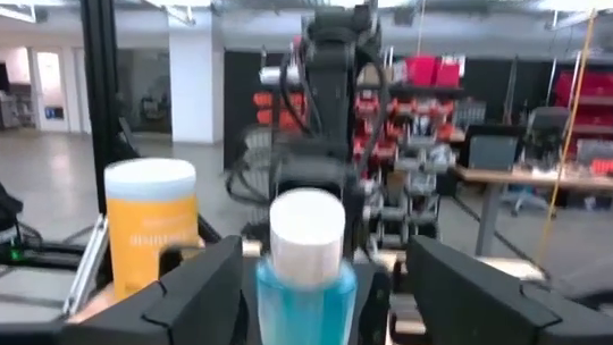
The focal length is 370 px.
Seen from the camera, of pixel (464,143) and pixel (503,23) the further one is pixel (503,23).
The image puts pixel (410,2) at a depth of 14.9 ft.
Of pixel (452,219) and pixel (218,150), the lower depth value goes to pixel (452,219).
